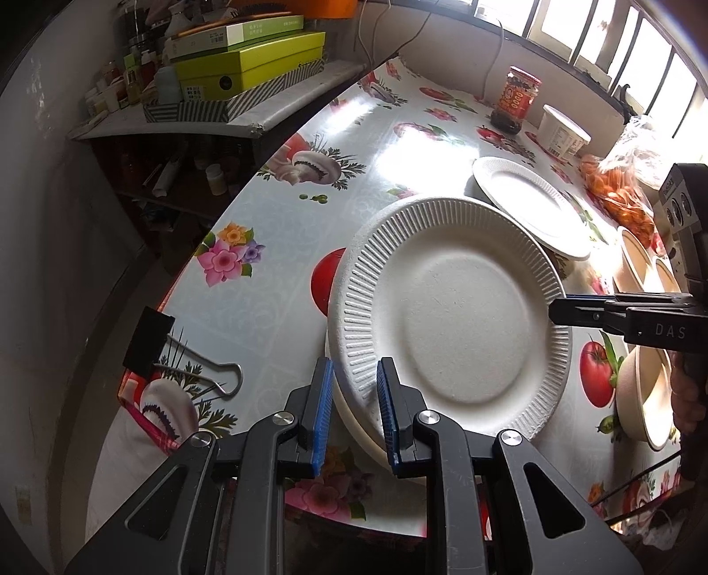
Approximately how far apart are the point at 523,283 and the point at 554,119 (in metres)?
0.452

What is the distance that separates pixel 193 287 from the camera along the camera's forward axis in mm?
178

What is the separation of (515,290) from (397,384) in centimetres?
12.7

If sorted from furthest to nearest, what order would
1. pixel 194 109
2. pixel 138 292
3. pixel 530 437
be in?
pixel 138 292
pixel 194 109
pixel 530 437

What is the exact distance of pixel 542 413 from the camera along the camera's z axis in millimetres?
124

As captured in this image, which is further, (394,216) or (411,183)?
(411,183)

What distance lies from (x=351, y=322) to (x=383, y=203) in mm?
145

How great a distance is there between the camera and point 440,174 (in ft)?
0.889

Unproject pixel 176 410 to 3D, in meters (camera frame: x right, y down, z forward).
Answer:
(-0.113, 0.073, 0.137)

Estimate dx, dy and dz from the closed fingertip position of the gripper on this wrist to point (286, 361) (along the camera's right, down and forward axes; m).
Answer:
(-0.040, 0.005, 0.032)

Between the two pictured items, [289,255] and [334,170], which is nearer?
[289,255]

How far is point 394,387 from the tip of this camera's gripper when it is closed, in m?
0.037

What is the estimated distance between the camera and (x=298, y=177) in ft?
0.792

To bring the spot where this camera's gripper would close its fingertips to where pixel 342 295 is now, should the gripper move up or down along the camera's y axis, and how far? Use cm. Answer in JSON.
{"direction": "up", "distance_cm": 3.6}

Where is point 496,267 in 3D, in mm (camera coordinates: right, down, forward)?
(103, -21, 173)

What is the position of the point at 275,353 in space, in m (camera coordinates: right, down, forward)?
(-0.048, 0.036, 0.164)

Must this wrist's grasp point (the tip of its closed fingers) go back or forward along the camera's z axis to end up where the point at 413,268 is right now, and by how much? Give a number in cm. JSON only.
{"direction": "forward", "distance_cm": 3.0}

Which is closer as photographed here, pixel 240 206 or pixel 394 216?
pixel 394 216

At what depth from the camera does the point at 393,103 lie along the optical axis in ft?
1.191

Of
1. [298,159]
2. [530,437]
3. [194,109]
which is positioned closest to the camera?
[530,437]

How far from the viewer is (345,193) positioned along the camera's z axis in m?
0.236

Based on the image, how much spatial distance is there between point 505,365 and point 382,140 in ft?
0.924

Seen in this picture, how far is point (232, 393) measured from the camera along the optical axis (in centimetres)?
14.8

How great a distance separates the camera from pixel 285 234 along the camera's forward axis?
8.19 inches

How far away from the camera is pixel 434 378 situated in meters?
0.138

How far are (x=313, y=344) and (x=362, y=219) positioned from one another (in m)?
0.114

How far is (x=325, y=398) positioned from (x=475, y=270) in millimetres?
132
